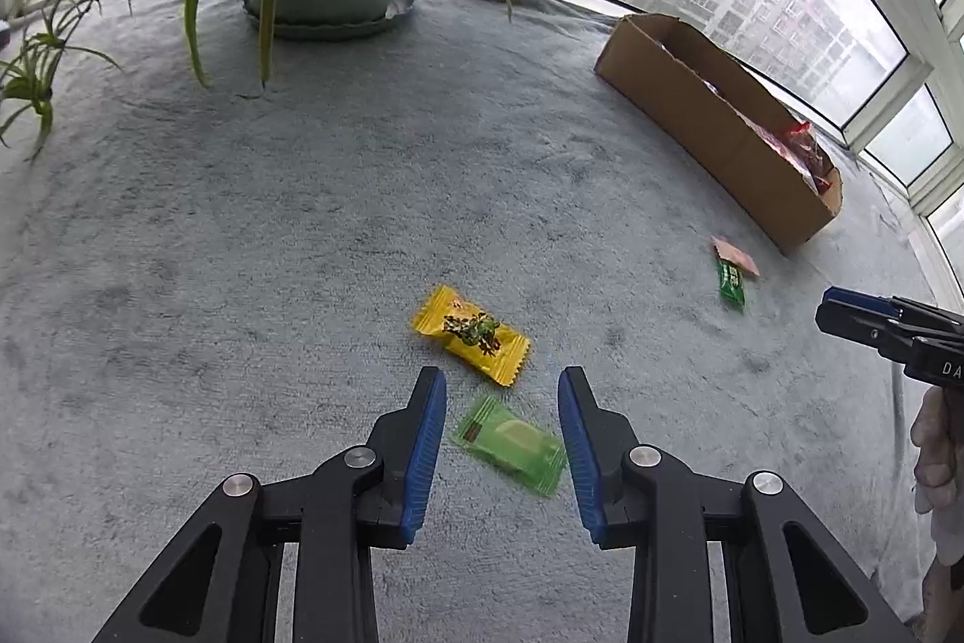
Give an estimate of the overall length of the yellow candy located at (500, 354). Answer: 0.048 metres
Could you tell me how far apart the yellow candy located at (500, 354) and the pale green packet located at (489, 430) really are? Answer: 0.033 metres
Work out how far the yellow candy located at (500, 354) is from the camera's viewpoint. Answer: 0.173 metres
